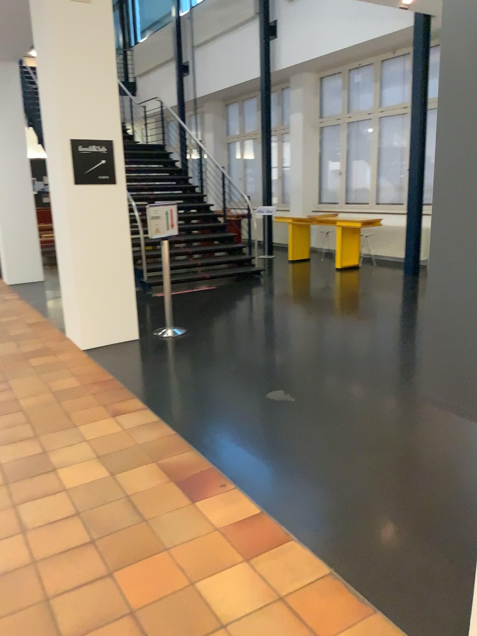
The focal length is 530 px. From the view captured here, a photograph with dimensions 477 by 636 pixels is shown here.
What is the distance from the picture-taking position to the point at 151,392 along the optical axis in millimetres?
4109

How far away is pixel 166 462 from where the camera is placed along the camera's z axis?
301 cm

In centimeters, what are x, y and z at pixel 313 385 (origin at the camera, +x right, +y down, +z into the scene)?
(59, 58, 411)

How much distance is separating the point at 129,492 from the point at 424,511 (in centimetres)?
146

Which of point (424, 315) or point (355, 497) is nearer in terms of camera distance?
point (424, 315)

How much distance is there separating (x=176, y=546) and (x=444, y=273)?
5.37 ft

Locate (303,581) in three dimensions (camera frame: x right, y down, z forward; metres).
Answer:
(0.26, 1.06, 2.07)

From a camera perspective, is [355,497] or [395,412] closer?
[355,497]

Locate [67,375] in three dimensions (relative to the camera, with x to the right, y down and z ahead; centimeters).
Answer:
(-144, 54, 447)

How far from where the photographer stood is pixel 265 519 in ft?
8.07

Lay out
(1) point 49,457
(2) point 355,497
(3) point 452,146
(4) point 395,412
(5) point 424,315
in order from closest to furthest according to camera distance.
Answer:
1. (3) point 452,146
2. (5) point 424,315
3. (2) point 355,497
4. (1) point 49,457
5. (4) point 395,412

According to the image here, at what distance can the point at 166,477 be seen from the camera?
285cm

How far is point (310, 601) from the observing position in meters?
1.97

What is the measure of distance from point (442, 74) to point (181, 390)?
316 cm

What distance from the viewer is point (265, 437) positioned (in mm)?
3285

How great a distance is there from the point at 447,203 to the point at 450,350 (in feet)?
1.33

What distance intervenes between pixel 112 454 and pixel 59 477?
33cm

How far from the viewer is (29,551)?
7.54 ft

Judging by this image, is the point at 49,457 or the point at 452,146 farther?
the point at 49,457

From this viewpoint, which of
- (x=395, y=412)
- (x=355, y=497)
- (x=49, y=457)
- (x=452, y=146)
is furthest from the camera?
(x=395, y=412)

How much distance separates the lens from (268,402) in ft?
12.5

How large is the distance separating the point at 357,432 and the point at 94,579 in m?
1.81

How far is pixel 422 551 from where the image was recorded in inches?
87.4
